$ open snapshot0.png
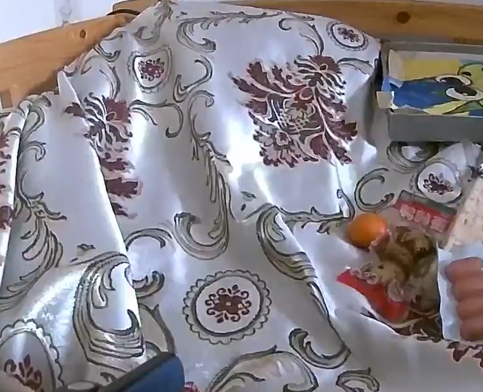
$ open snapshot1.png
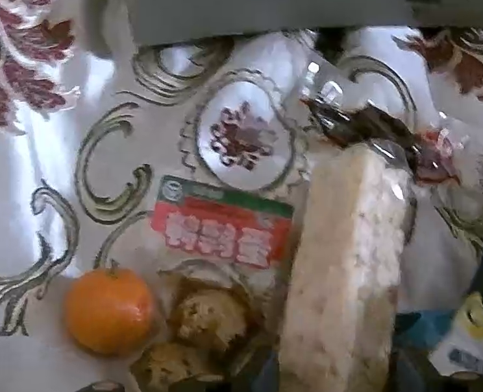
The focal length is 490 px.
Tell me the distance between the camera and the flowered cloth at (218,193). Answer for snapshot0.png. 41.9 centimetres from the camera.
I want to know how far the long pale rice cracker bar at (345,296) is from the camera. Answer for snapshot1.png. 15.7 centimetres, roughly.
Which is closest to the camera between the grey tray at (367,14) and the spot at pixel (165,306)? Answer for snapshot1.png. The spot at pixel (165,306), it seems.
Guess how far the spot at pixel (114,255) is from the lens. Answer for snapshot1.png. The spot at pixel (114,255) sits about 20.9 centimetres away.
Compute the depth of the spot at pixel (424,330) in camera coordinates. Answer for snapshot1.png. About 17.7 centimetres from the camera.
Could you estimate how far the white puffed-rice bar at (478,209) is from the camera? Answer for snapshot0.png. I'd estimate 37.6 centimetres.
